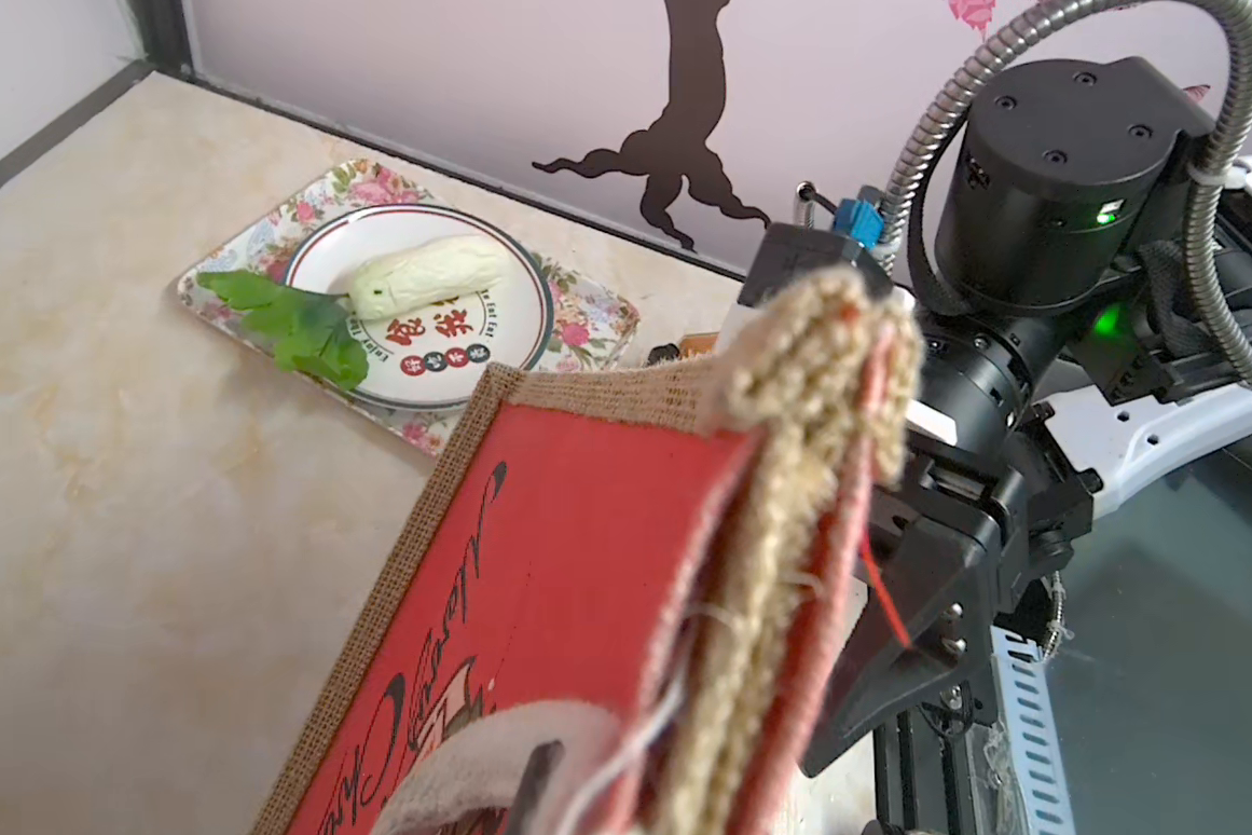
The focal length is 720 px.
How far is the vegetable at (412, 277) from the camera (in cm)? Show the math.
Real span ~ 12.3 cm
Edge pixels: (348, 299), (504, 248)
Span in pixels = sqrt((504 - 348)**2 + (299 - 248)**2) = 164 px
Depth = focal length * real span / span in pixels = 720 * 12.3 / 164 = 54.0 cm
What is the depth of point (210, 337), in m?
0.516
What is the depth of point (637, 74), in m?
0.664
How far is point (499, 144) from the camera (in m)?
0.738
